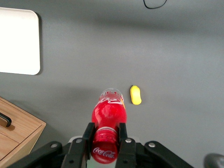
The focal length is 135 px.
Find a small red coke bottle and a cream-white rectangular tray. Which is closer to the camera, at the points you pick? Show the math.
Small red coke bottle: at (108, 115), depth ≈ 15.5 cm
Cream-white rectangular tray: at (17, 42), depth ≈ 58.0 cm
Compare the depths: 15.5 < 58.0
Closer to the camera: small red coke bottle
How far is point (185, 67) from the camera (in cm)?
59.3
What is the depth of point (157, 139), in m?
0.670
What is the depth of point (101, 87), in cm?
61.7
